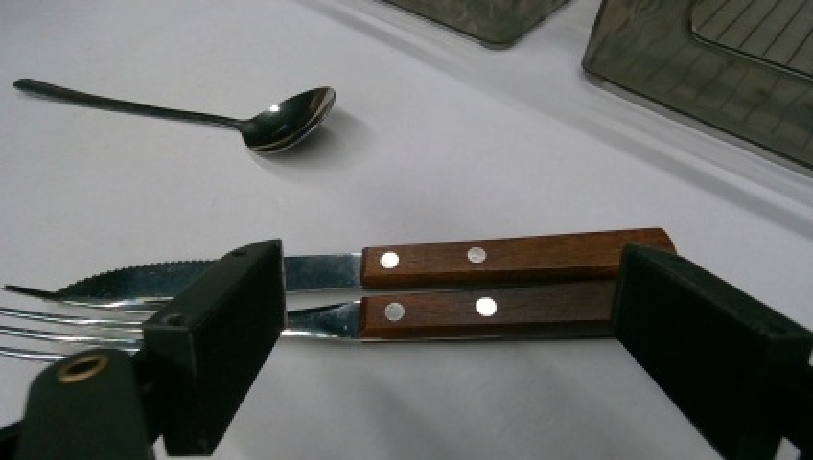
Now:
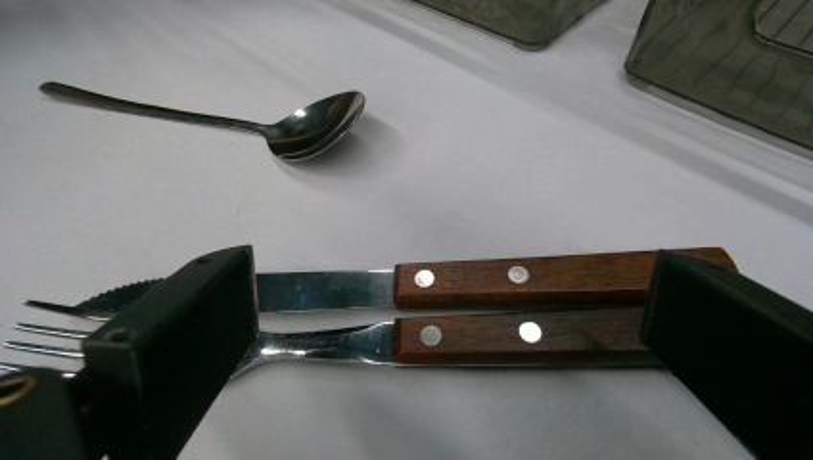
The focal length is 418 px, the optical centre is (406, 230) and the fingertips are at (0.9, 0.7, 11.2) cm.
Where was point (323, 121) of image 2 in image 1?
[297, 116]
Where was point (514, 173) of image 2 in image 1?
[477, 163]
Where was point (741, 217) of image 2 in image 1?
[682, 201]
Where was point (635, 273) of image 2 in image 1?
[584, 252]
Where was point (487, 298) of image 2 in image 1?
[447, 277]
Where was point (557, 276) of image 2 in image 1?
[512, 256]
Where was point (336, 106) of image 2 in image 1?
[309, 101]
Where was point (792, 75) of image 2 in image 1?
[731, 74]
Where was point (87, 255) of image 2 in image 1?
[65, 245]
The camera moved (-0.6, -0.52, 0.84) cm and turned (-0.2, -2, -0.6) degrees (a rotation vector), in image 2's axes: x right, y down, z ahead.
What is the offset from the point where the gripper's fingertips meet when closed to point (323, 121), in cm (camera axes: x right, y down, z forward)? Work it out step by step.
Match in image 1: (297, 116)
Lens distortion: small
With the camera's turn undone = (297, 116) rotated by (0.2, 2, 0.6) degrees = (314, 114)
Shift in x = 314 - 323 = -9 px, too small to triangulate
Depth ≈ 16.6 cm
Right of the camera = (x - centre x) · depth / focal length = (323 - 406) · 16.6 / 418 = -3.3 cm
Down from the camera = (y - centre y) · depth / focal length = (121 - 230) · 16.6 / 418 = -4.3 cm
Offset = (right, down, depth) - fingertips = (-3.3, -4.3, 16.6) - (0.9, 0.7, 11.2) = (-4.2, -5.0, 5.4) cm
If I closed now, would that point be between the fingertips? no
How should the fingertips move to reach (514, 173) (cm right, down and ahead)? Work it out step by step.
Match in image 1: (477, 163)
Lens distortion: small
With the camera's turn undone = (477, 163) rotated by (0.2, 2, 0.6) degrees = (493, 162)
Shift in x = 493 - 514 = -21 px
Pixels from centre = 493 - 406 = 87 px
Depth = (focal length · move right - pixels from centre · move ahead) / shift = (418 · (-0.6) - 87 · 0.84) / (-21) = (-250.8 - 73.08) / (-21) = -323.88 / (-21) = 15.4 cm
Right of the camera = (x - centre x) · depth / focal length = (514 - 406) · 15.4 / 418 = 4.0 cm
Down from the camera = (y - centre y) · depth / focal length = (173 - 230) · 15.4 / 418 = -2.1 cm
Offset = (right, down, depth) - fingertips = (4.0, -2.1, 15.4) - (0.9, 0.7, 11.2) = (3.1, -2.8, 4.2) cm
If I closed now, would that point be between the fingertips? no
